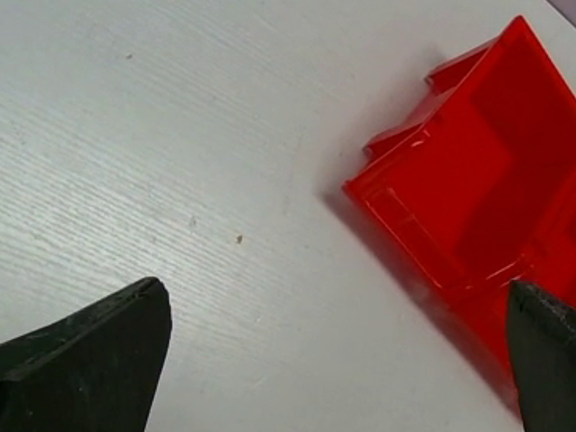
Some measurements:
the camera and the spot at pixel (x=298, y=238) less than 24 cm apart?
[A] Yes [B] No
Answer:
[B] No
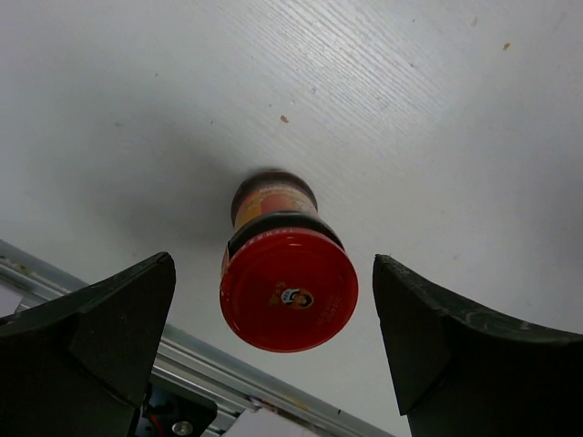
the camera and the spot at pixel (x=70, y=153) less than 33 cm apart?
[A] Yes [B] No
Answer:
[A] Yes
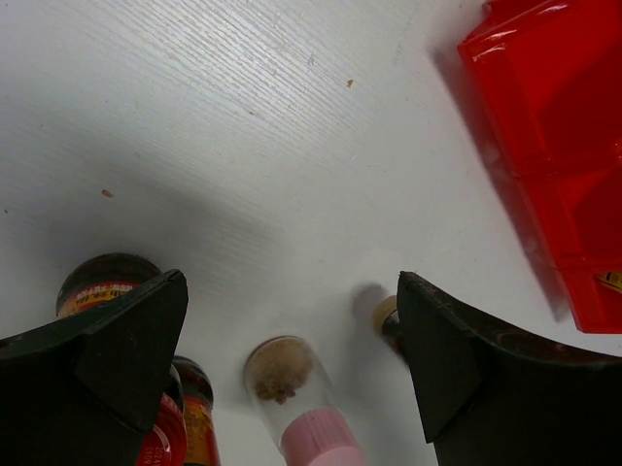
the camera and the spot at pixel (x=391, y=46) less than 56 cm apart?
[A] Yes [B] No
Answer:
[A] Yes
